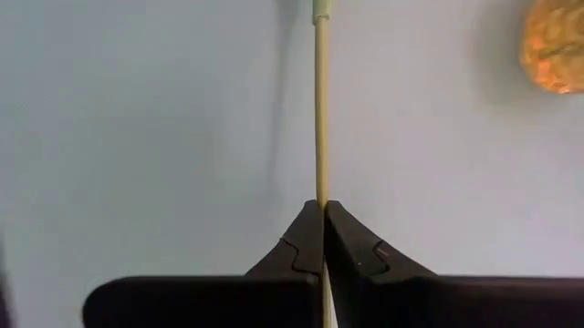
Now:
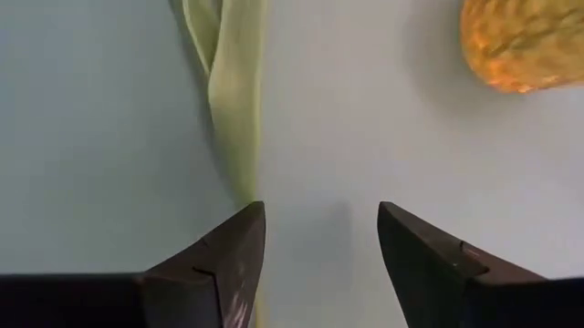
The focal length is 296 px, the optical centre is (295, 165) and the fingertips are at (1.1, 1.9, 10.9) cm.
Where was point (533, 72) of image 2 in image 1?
[576, 77]
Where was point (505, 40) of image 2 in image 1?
[559, 46]
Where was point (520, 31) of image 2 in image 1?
[573, 40]
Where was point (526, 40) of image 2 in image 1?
[577, 49]
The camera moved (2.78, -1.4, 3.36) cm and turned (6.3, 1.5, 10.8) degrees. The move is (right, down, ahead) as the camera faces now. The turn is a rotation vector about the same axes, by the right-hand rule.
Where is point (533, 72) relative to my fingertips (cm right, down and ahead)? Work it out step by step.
In image 1: (576, 77)
Lens distortion: small
With the camera's turn undone = (576, 77) rotated by (-6.3, -1.5, -10.8) degrees = (535, 66)
Shift in y = 66 - 72 = -6 px, too small to triangulate
Depth by eye ≈ 12.3 cm
Right of the camera = (x - centre x) × depth / focal length = (533 - 295) × 12.3 / 296 = 9.9 cm
Down from the camera = (y - centre y) × depth / focal length = (72 - 165) × 12.3 / 296 = -3.9 cm
Offset = (right, down, depth) - fingertips = (9.9, -3.9, 12.3) - (1.1, 1.9, 10.9) = (8.8, -5.8, 1.4) cm
Between the fingers? no
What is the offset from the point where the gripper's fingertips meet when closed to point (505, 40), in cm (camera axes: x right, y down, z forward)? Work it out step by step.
In image 1: (559, 46)
Lens distortion: small
With the camera's turn undone = (559, 46) rotated by (-6.3, -1.5, -10.8) degrees = (512, 41)
Shift in x = 512 - 505 = 7 px, too small to triangulate
Depth by eye ≈ 12.4 cm
Right of the camera = (x - centre x) × depth / focal length = (505 - 295) × 12.4 / 296 = 8.8 cm
Down from the camera = (y - centre y) × depth / focal length = (40 - 165) × 12.4 / 296 = -5.2 cm
Offset = (right, down, depth) - fingertips = (8.8, -5.2, 12.4) - (1.1, 1.9, 10.9) = (7.7, -7.1, 1.5) cm
Between the fingers? no
